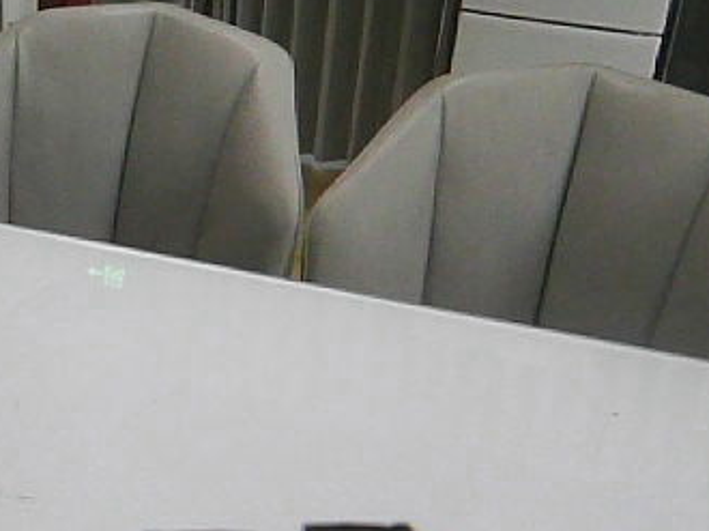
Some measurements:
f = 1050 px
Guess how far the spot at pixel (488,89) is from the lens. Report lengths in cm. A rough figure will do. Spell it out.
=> one hundred twelve centimetres
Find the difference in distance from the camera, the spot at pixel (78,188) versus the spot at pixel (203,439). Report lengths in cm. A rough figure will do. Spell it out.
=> fifty-six centimetres
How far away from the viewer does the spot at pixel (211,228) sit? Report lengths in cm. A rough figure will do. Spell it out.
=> one hundred thirteen centimetres
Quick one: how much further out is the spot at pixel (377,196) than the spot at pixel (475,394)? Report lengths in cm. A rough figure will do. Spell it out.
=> thirty-five centimetres
